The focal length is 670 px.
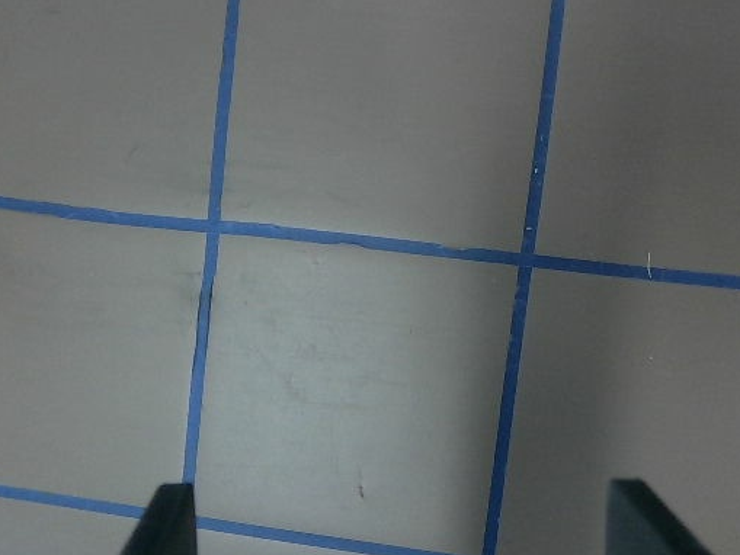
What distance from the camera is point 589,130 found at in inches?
19.52

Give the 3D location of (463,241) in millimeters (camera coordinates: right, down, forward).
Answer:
(70, -27, 509)

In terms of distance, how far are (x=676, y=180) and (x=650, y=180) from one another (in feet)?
0.061

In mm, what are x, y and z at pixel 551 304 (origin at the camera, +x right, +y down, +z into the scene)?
(136, 20, 509)

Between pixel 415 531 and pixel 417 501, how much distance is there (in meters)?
0.023

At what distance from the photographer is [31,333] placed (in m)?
0.536

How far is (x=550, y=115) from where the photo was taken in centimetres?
49.6

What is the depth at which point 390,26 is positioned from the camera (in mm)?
497

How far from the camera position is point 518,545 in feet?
1.732

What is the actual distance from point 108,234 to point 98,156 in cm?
6.2

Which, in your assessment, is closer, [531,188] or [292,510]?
[531,188]

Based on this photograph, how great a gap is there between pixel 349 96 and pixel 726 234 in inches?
11.58

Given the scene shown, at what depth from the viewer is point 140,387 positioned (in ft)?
1.753

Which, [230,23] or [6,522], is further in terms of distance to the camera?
[6,522]

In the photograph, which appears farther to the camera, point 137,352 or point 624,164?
point 137,352

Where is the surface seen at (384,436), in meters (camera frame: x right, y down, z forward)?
(0.011, 0.123, 0.526)

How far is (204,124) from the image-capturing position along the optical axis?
0.512 meters

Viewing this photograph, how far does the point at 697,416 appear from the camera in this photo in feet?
1.676

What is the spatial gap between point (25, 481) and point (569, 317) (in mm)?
454

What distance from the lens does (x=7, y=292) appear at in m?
0.534

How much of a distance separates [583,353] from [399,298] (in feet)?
0.471
